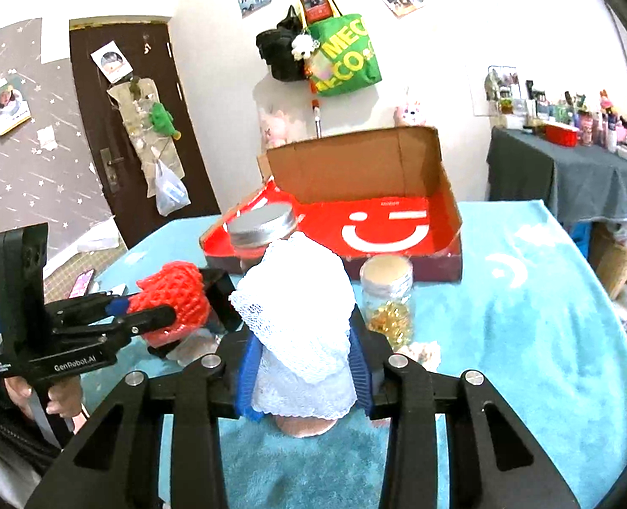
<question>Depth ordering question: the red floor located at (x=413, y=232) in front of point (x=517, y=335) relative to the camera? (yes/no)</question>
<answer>no</answer>
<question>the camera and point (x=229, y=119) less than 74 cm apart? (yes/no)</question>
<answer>no</answer>
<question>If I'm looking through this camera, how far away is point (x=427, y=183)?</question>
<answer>44.5 cm</answer>
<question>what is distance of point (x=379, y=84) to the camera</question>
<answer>105.7 cm</answer>
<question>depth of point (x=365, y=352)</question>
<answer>8.1 cm</answer>
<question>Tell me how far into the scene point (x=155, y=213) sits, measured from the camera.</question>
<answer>134.1 cm</answer>
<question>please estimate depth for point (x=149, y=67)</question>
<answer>110.8 cm</answer>
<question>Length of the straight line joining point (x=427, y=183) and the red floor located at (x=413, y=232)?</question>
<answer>14.5 cm</answer>
